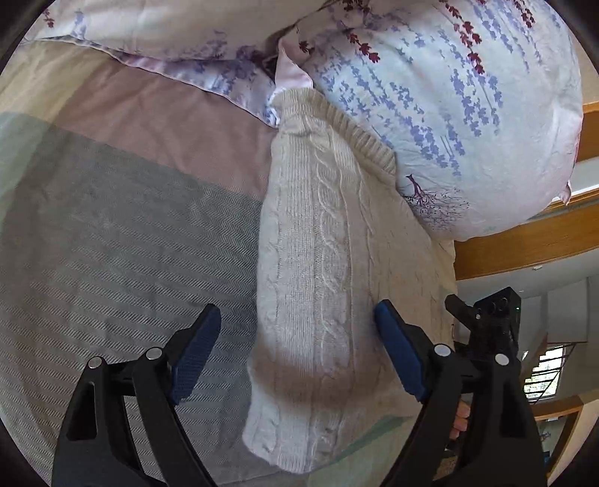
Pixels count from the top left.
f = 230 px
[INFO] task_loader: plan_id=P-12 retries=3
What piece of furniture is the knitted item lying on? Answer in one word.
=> Bed
From where this photo was taken, how far away is the floral pillow near column 468, row 112? No need to be exact. Write numbers in words.
=> thirteen centimetres
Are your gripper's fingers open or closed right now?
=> They're open.
Which one is less deep in the scene, pixel column 456, row 173 or pixel column 396, row 174?
=> pixel column 456, row 173
Which of pixel column 442, row 233 and pixel column 473, row 133 is at the greater distance from the camera?
=> pixel column 442, row 233
Find the distance between the floral pillow near column 468, row 112 and pixel column 179, row 365. No need to be exact. Write numbers in words.
=> twenty-four centimetres
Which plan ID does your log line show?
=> P-12
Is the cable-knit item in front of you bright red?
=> No, it's cream.
